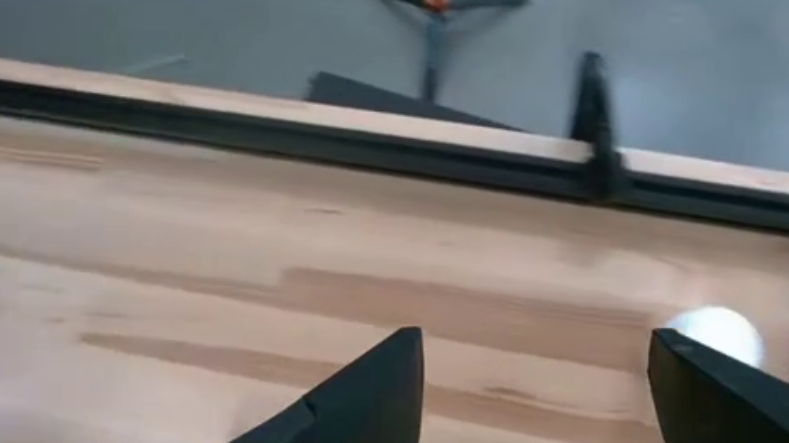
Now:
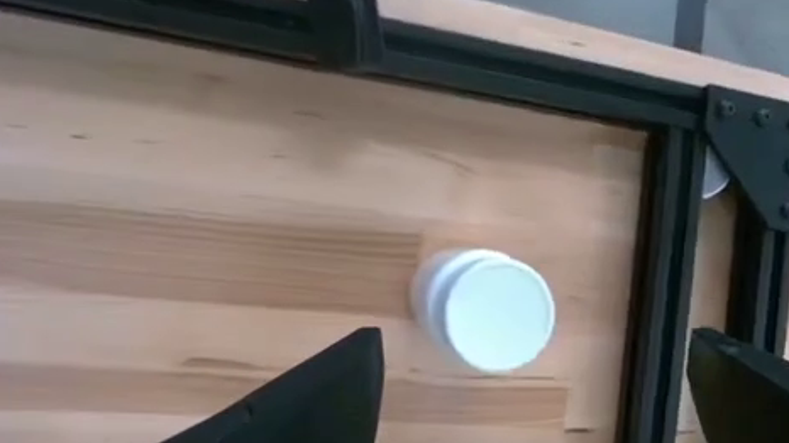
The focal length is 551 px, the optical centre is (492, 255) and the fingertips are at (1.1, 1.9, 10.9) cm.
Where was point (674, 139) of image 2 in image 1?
out of view
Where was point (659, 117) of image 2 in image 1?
out of view
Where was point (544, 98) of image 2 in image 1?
[745, 218]
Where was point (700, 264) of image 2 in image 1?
out of view
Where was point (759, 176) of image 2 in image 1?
out of view
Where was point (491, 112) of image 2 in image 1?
[706, 230]
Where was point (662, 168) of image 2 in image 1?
out of view
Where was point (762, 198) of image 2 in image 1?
out of view
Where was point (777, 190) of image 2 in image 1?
out of view
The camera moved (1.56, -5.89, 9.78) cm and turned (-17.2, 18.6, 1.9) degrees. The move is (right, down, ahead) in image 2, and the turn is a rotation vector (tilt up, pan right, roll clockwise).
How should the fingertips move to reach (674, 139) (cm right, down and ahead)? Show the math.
In image 1: out of view, so can't triangulate
Depth: about 25.7 cm
Right of the camera = (x - centre x) * depth / focal length = (674 - 492) * 25.7 / 551 = 8.5 cm
Down from the camera = (y - centre y) * depth / focal length = (139 - 255) * 25.7 / 551 = -5.4 cm
Offset = (right, down, depth) - fingertips = (8.5, -5.4, 25.7) - (1.1, 1.9, 10.9) = (7.4, -7.3, 14.8) cm
Between the fingers? no
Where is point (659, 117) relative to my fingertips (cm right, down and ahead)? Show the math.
In image 1: out of view, so can't triangulate
Depth: about 25.3 cm
Right of the camera = (x - centre x) * depth / focal length = (659 - 492) * 25.3 / 551 = 7.7 cm
Down from the camera = (y - centre y) * depth / focal length = (117 - 255) * 25.3 / 551 = -6.3 cm
Offset = (right, down, depth) - fingertips = (7.7, -6.3, 25.3) - (1.1, 1.9, 10.9) = (6.6, -8.2, 14.4) cm
Between the fingers? no
